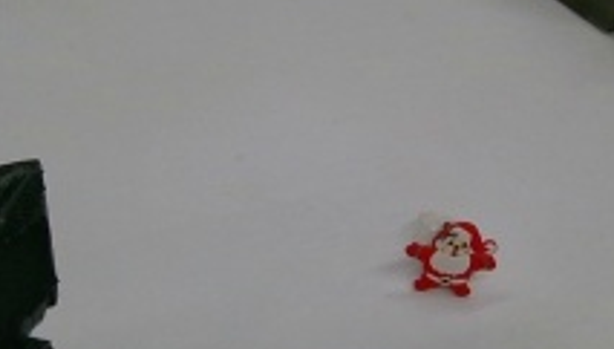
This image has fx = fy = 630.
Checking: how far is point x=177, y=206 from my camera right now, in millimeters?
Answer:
216mm
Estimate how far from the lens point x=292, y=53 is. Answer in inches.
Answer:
11.8in
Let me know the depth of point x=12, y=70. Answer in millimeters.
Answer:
262mm
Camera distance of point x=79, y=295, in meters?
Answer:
0.185m
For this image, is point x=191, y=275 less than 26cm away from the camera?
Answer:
yes
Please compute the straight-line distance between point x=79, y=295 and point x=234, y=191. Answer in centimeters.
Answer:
6.5cm
